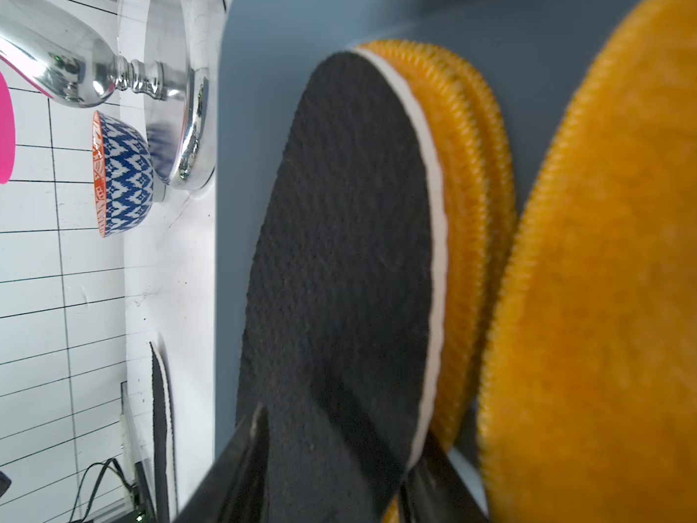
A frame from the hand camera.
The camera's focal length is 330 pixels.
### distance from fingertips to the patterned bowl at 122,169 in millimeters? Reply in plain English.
305 mm away.

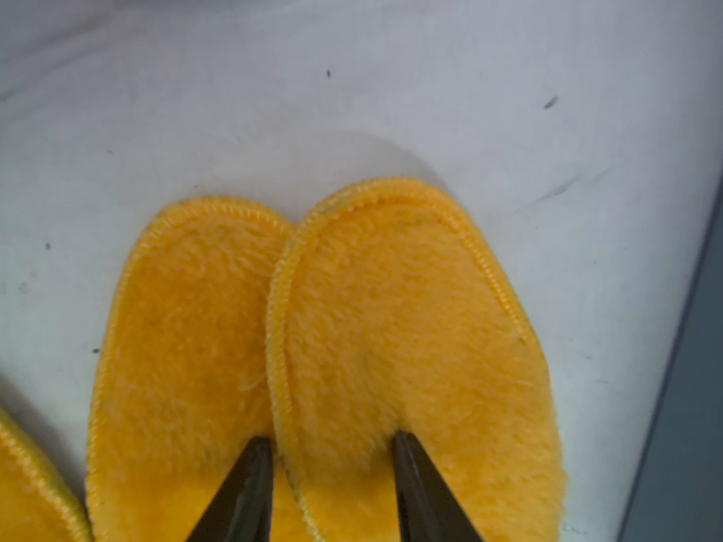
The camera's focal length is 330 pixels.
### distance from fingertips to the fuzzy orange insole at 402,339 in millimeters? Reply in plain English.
38 mm away.

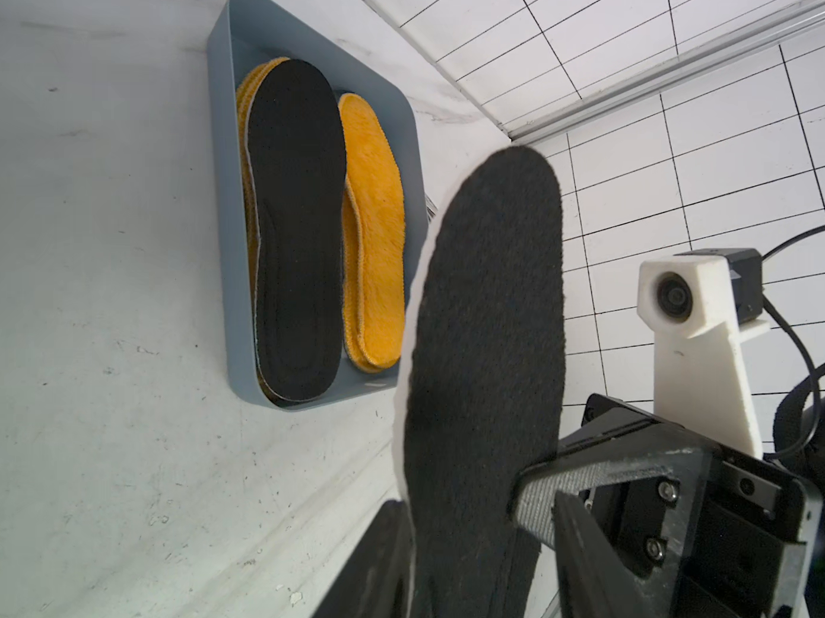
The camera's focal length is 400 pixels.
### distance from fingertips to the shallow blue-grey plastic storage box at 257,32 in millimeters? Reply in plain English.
337 mm away.

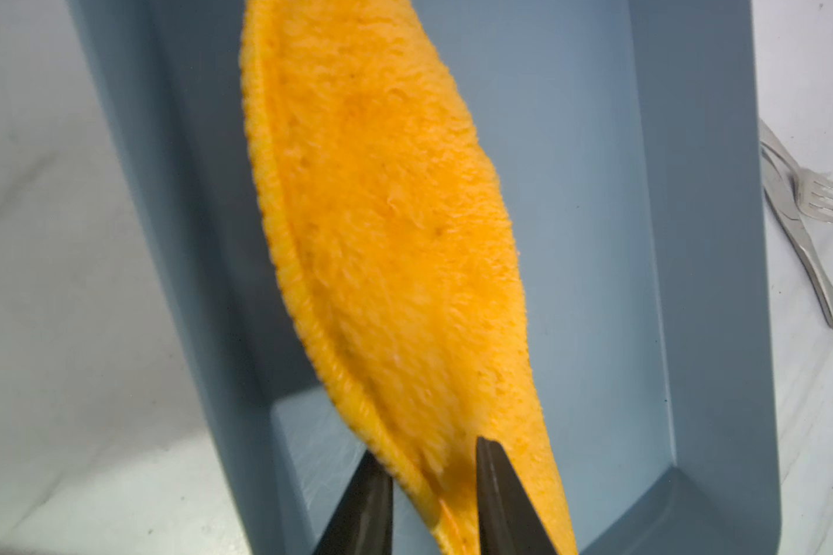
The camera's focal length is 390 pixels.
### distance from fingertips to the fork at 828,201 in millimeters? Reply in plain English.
337 mm away.

